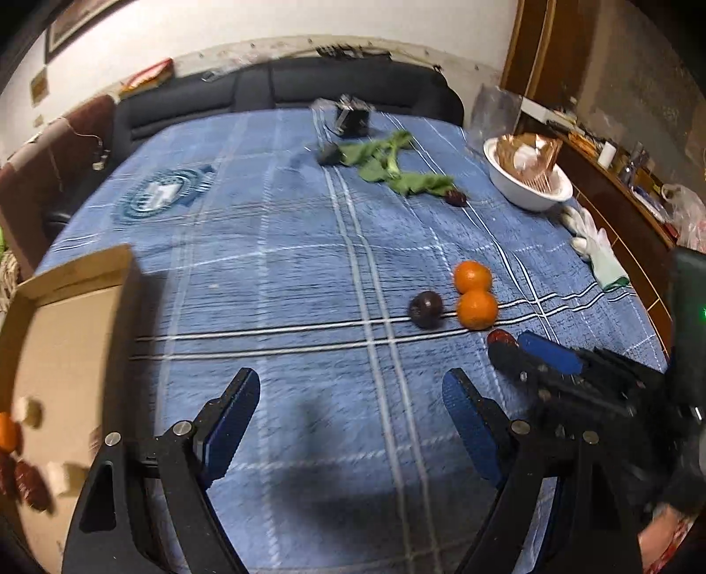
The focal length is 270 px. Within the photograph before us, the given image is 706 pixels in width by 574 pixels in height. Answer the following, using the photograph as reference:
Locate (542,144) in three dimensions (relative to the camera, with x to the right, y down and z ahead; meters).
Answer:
(0.259, -0.208, 0.256)

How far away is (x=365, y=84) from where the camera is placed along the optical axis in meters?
0.920

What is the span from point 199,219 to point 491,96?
48.6 cm

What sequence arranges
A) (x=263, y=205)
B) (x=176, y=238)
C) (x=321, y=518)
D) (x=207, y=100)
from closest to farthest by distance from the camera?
(x=321, y=518) < (x=176, y=238) < (x=263, y=205) < (x=207, y=100)

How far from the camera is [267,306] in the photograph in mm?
186

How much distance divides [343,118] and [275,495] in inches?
18.15

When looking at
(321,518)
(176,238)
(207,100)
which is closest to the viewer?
(321,518)

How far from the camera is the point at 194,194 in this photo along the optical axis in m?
0.269

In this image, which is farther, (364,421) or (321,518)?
(364,421)

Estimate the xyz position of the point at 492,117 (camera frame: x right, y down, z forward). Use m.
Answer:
(0.247, -0.315, 0.352)

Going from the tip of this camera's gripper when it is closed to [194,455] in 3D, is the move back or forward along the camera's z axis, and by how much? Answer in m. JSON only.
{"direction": "back", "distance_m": 0.069}

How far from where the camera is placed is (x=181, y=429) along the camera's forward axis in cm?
6.7

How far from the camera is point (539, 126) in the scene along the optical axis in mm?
674

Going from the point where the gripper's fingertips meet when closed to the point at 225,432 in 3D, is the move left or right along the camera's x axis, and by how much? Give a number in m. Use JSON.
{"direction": "left", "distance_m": 0.042}

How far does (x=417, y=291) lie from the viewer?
206 millimetres

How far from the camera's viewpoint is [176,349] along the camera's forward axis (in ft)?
0.514

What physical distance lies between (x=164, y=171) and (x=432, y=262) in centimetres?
39.7

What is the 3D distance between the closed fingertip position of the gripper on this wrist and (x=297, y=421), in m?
0.048

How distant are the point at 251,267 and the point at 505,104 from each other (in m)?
0.475

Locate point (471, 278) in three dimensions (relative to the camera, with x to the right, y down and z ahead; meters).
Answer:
(0.091, -0.014, 0.191)

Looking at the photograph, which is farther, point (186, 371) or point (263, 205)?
point (263, 205)

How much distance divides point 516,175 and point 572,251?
12.7 cm

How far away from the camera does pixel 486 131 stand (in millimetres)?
377

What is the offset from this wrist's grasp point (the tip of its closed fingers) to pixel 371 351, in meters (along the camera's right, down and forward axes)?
(0.013, 0.001, 0.043)

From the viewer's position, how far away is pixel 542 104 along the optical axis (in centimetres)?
67.8

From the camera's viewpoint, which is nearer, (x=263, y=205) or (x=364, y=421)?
(x=364, y=421)

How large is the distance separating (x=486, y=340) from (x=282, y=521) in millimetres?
181
